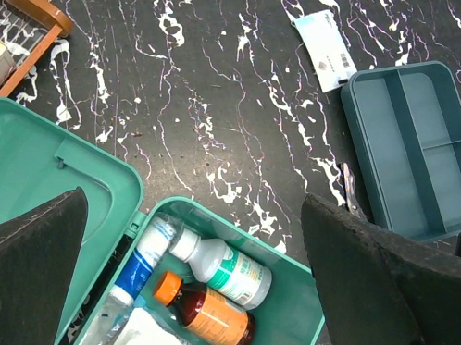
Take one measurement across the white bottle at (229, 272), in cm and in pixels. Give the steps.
True size ≈ 10.2 cm
Edges: (175, 240), (267, 294)
Size in the image = √((267 - 175)² + (294 - 240)²) = 107 px
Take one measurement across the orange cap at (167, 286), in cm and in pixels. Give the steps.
True size ≈ 2.8 cm
Edges: (159, 301), (175, 274)
Size in the image = √((175 - 159)² + (301 - 274)²) = 31 px
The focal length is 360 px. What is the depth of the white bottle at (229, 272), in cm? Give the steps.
Depth = focal length × true size / size in the image = 360 × 10.2 / 107 = 34.3 cm
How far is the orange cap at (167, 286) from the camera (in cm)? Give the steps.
Depth = focal length × true size / size in the image = 360 × 2.8 / 31 = 32.5 cm
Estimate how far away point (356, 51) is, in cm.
47.4
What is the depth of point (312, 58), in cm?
45.6
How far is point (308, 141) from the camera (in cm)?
43.6
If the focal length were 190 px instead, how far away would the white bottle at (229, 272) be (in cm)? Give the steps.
Depth = focal length × true size / size in the image = 190 × 10.2 / 107 = 18.1 cm
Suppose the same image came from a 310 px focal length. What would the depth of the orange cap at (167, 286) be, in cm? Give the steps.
Depth = focal length × true size / size in the image = 310 × 2.8 / 31 = 28.0 cm
